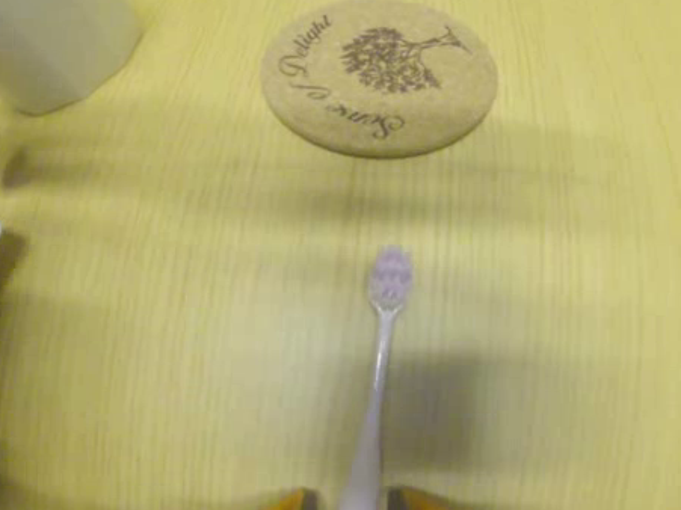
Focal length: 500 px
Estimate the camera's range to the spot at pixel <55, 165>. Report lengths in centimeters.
18.4 cm.
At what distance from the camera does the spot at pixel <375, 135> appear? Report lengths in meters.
0.173 m.
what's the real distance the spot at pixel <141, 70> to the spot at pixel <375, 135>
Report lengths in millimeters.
119 mm.
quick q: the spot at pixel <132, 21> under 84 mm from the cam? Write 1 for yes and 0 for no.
0
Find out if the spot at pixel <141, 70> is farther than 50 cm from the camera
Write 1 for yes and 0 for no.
0
